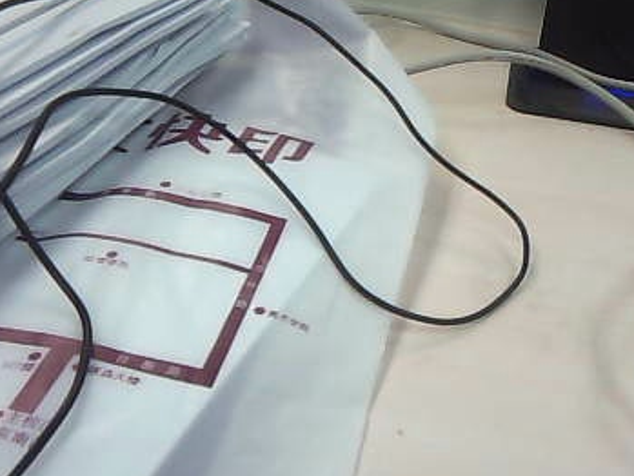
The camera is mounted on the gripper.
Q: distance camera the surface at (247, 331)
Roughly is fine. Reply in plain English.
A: Along the camera's viewing axis, the surface at (247, 331) is 296 mm out.
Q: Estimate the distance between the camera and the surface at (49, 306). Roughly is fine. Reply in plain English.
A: From the viewpoint of this photo, the surface at (49, 306) is 293 mm away.
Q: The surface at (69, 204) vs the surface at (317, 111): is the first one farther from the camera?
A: nope
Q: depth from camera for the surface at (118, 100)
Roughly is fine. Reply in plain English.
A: From the lens, the surface at (118, 100) is about 362 mm away.
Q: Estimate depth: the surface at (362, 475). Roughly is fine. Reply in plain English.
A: From the viewpoint of this photo, the surface at (362, 475) is 273 mm away.
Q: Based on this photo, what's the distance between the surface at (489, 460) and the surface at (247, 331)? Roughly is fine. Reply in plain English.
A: distance from the surface at (489, 460) to the surface at (247, 331) is roughly 95 mm
